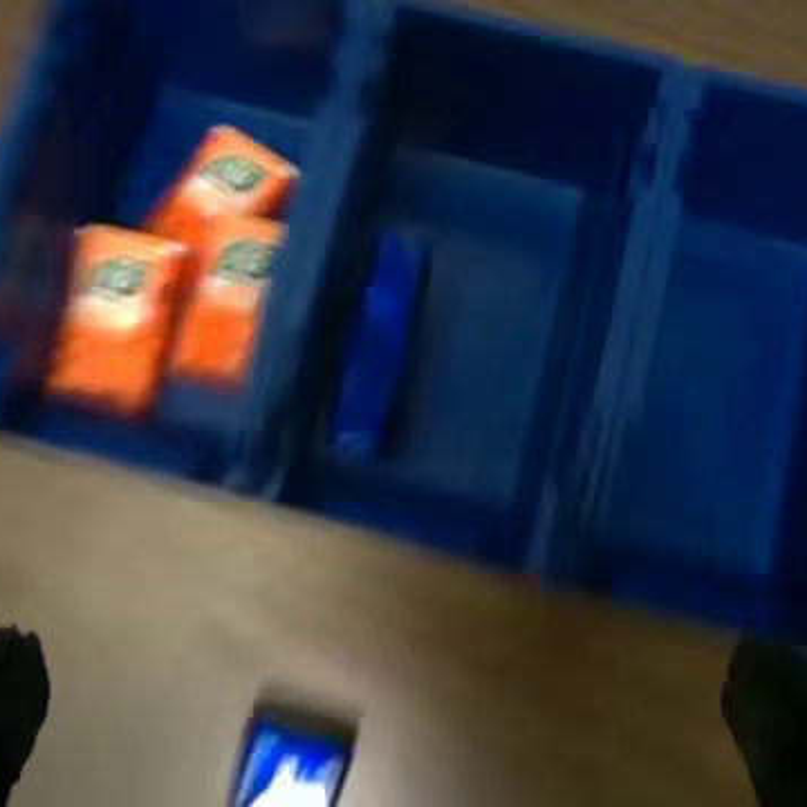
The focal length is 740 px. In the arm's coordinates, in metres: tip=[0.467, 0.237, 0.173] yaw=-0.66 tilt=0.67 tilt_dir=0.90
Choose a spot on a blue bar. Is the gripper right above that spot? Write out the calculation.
Blue bar: at (391, 348)
Where the gripper would land: (388, 571)
Error right in the image ≈ -0.001 m
Error up in the image ≈ 0.078 m
Image right, in the arm's axes = (cos(yaw), sin(yaw)) = (cos(-0.66), sin(-0.66)) = (0.790, -0.613)
Image up, in the arm's axes = (-sin(yaw), cos(yaw)) = (0.613, 0.790)
Move = error right × image right + error up × image up = -0.001 × (0.790, -0.613) + 0.078 × (0.613, 0.790) = (0.047, 0.062) m
Target = tip + move = (0.467, 0.237) + (0.047, 0.062) = (0.514, 0.299) m
Length of the move = √(0.047² + 0.062²) = 0.078 m
Lined up (within 0.02 m)? 0.078 ≥ 0.02, so no
